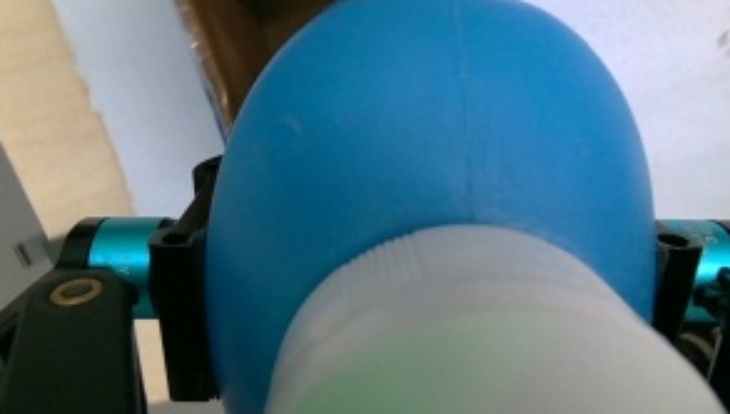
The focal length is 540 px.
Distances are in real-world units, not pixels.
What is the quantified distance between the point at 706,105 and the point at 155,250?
39.4 centimetres

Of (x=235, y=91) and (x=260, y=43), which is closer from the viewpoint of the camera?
(x=235, y=91)

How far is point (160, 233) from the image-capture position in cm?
9.8

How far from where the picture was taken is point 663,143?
37.9 cm

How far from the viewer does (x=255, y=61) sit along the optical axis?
0.287 m

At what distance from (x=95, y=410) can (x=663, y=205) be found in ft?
1.358

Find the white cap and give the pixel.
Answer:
[497, 380]

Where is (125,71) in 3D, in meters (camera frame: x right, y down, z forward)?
(-0.160, -0.091, 0.353)

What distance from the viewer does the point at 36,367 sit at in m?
0.067

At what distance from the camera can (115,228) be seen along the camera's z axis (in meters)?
0.102

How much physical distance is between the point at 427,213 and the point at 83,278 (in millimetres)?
55

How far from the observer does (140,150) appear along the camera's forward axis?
14.62 inches

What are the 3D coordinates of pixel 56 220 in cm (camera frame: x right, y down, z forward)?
(-22.5, 1.0, 38.7)

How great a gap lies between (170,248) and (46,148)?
13.28 inches

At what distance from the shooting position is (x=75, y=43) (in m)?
0.346

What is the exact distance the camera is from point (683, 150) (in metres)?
0.381

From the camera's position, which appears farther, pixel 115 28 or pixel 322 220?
pixel 115 28

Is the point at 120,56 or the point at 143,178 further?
the point at 143,178
